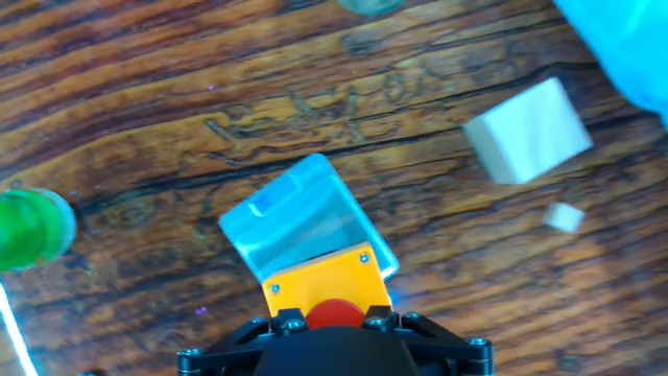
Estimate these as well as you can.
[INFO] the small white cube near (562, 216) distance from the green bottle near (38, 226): 0.423 m
